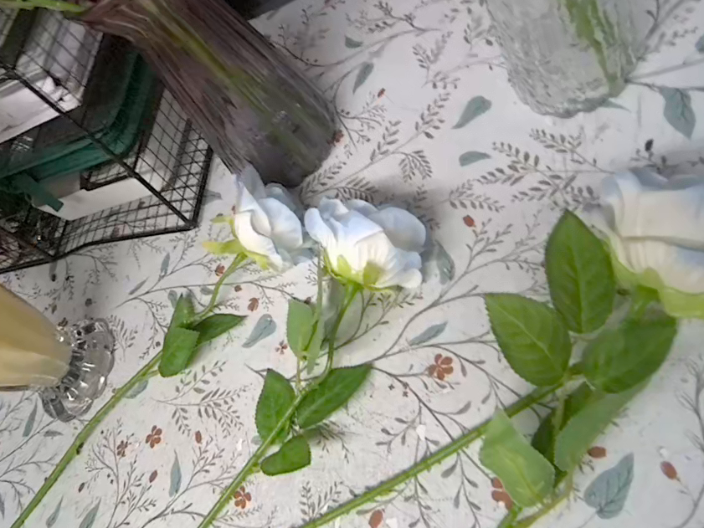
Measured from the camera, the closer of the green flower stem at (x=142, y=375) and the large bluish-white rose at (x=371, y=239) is the large bluish-white rose.
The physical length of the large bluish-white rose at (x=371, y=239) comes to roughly 3 in.
